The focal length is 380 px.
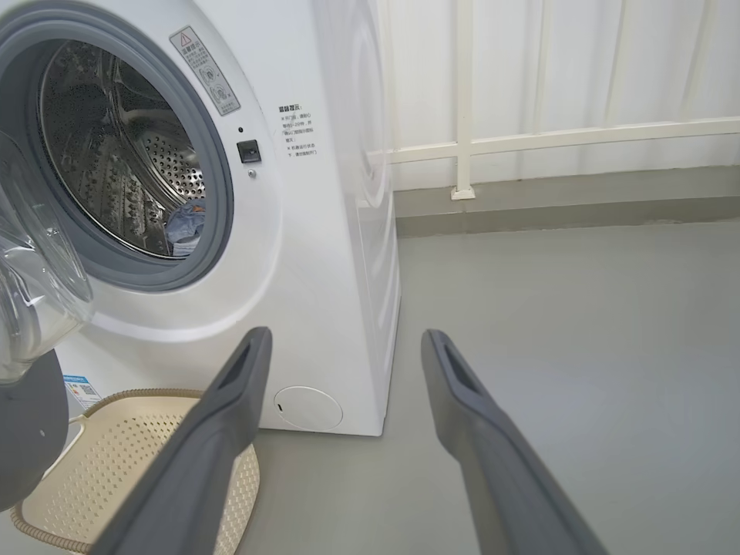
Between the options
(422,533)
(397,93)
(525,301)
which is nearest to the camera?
(422,533)

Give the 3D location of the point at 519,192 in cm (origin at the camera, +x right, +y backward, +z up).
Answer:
(42.9, -112.9, 24.6)

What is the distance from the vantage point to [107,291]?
50.1 cm

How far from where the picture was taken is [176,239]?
540 millimetres

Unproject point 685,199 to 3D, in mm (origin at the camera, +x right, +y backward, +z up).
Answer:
(790, -993, 196)

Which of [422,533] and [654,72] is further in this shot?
[654,72]

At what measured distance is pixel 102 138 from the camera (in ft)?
2.04

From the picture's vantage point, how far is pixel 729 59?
3.059ft

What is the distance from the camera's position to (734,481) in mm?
476

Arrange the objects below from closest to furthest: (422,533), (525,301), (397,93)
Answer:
(422,533), (525,301), (397,93)

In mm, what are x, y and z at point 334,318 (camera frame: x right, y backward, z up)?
(-40, -448, -48)

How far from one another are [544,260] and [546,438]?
53.6cm

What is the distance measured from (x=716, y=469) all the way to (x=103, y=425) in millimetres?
834

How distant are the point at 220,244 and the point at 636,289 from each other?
842 mm

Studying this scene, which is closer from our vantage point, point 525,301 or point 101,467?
point 101,467

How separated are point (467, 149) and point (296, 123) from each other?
80.6 cm

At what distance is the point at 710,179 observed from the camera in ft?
3.43

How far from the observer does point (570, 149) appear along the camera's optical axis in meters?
1.11

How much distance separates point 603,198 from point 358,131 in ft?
2.88

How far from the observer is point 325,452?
57.0cm

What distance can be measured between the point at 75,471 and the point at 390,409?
470 millimetres

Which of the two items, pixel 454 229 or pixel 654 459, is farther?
pixel 454 229

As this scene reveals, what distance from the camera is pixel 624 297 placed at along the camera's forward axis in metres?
0.81
